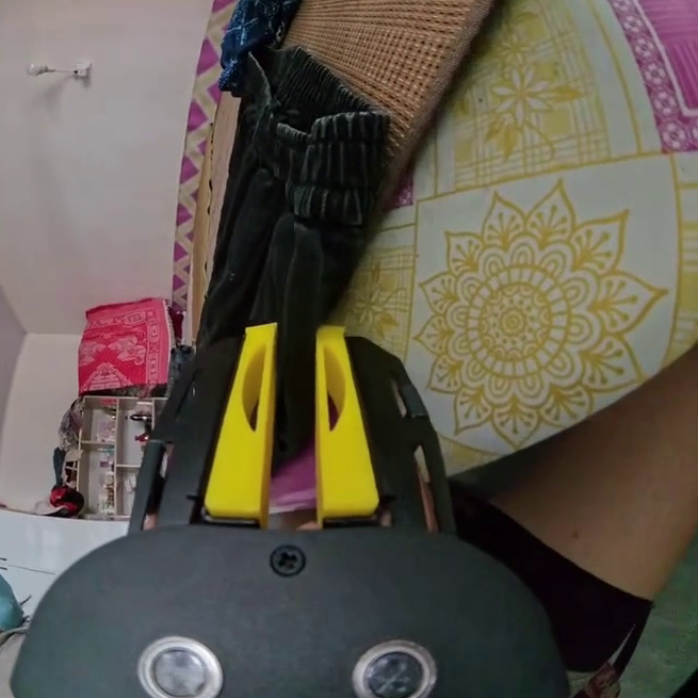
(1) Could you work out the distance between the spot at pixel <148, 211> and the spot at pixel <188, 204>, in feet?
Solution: Estimated: 1.5 feet.
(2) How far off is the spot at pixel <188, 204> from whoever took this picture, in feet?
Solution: Close to 8.8 feet.
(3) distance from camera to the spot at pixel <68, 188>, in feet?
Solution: Approximately 6.2 feet.
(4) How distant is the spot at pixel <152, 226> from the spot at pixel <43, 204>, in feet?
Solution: roughly 4.4 feet
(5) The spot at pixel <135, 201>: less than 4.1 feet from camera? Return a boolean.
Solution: False
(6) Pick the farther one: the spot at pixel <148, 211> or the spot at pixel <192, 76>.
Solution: The spot at pixel <148, 211> is farther.
